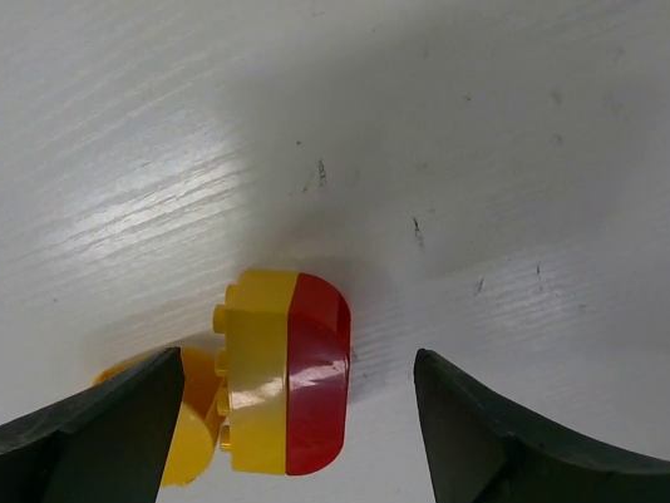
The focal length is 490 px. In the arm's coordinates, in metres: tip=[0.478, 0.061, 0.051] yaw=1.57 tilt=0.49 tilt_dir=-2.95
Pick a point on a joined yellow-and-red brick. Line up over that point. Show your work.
Joined yellow-and-red brick: at (284, 374)
Spot straight below the gripper: (296, 360)
Error right in the picture ≈ -0.004 m
Error up in the picture ≈ -0.005 m
Picture right, in the arm's axes = (cos(yaw), sin(yaw)) = (cos(1.57), sin(1.57)) = (0.001, 1.000)
Picture up, in the arm's axes = (-sin(yaw), cos(yaw)) = (-1.000, 0.001)
Move = error right * picture right + error up * picture up = -0.004 * (0.001, 1.000) + (-0.005) * (-1.000, 0.001) = (0.005, -0.004) m
Goal = tip + move = (0.478, 0.061) + (0.005, -0.004) = (0.483, 0.057) m
Length of the move = sqrt(0.005^2 + (-0.004)^2) = 0.006 m
Lined up before the move (within 0.02 m)? 0.006 < 0.02, so yes
